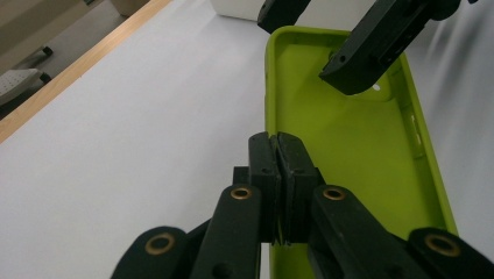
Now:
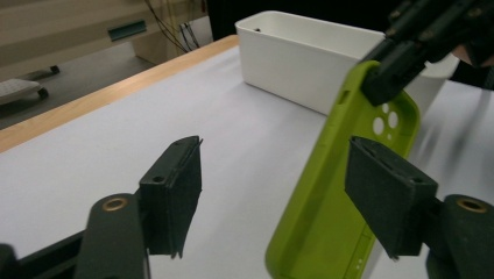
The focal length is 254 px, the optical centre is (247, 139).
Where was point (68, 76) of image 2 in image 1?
[62, 54]
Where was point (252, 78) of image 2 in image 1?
[225, 8]
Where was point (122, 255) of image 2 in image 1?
on the gripper
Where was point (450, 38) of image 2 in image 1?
moved
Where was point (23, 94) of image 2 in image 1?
[27, 84]
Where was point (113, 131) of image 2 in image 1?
[91, 104]
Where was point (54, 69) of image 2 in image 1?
[46, 50]
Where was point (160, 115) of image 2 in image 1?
[134, 75]
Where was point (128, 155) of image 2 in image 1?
[110, 125]
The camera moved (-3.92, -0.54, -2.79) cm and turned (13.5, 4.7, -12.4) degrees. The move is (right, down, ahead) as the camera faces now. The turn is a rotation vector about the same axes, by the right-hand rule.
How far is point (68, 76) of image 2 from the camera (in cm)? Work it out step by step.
Same point in image 1: (62, 54)
Lens distortion: small
With the camera's turn undone = (62, 54) rotated by (-13.5, -4.7, 12.4) degrees = (59, 74)
Parallax in x = 59 − 68 = -9 px, too small to triangulate
Estimated depth ≈ 179.4 cm
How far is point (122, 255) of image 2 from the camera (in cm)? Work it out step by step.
Same point in image 1: it moves with the camera, so can't triangulate
Estimated depth ≈ 5.0 cm
